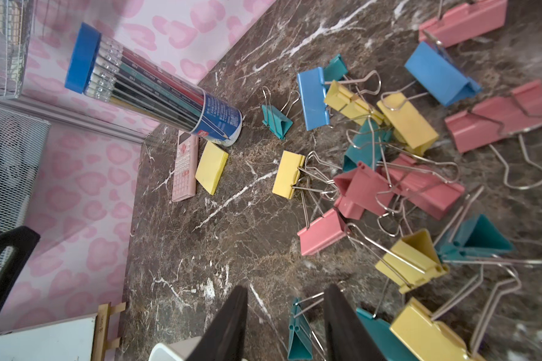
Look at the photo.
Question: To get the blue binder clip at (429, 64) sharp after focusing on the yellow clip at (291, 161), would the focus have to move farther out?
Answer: No

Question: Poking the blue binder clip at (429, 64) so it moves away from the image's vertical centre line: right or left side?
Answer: Left

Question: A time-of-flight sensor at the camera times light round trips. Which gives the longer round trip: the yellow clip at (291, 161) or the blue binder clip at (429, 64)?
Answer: The yellow clip

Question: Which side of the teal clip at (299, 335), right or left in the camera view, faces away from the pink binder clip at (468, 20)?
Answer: Left

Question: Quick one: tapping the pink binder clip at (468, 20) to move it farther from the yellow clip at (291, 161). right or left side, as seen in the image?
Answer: Left

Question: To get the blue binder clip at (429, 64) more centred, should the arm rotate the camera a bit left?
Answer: No

